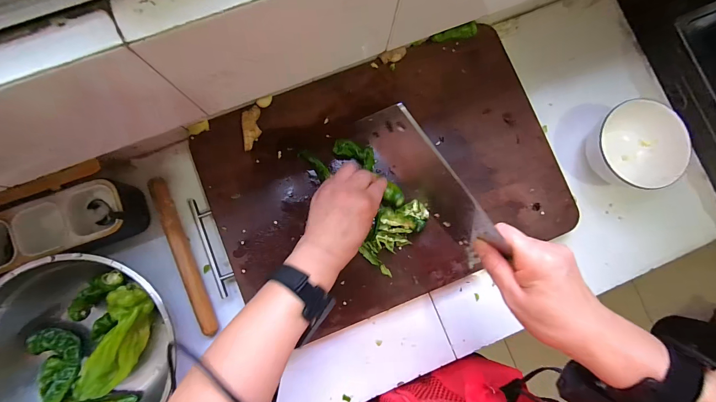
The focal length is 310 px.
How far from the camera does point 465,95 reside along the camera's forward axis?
465 millimetres

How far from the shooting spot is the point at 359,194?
351 millimetres

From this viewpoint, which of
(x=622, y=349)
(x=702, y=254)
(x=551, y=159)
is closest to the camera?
(x=622, y=349)

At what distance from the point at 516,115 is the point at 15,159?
24.94 inches

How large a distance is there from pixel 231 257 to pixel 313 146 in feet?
0.640

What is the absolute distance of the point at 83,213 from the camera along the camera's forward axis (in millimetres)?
424

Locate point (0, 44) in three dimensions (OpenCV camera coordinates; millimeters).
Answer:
(-224, -98, 194)

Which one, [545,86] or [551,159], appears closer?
[551,159]

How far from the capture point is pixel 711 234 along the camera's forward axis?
1.655 feet

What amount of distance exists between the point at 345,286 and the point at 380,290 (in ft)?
0.164

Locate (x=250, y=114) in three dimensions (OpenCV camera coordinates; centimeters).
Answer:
(-15.3, -12.2, 43.8)

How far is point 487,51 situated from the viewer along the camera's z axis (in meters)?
0.477

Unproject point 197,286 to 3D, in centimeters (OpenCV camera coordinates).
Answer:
(-23.0, 12.3, 44.5)

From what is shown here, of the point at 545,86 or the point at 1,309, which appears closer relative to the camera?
the point at 1,309

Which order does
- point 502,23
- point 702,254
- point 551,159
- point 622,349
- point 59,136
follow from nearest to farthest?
point 622,349 → point 59,136 → point 551,159 → point 502,23 → point 702,254

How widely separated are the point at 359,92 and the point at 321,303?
1.019ft

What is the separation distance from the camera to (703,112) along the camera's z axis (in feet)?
1.761

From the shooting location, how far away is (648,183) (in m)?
0.448

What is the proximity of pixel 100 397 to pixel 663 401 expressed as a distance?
603 mm

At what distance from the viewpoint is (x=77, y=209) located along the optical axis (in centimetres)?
41.5

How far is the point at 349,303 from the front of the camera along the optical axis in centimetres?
43.1

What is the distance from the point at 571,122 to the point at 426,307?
0.373 metres
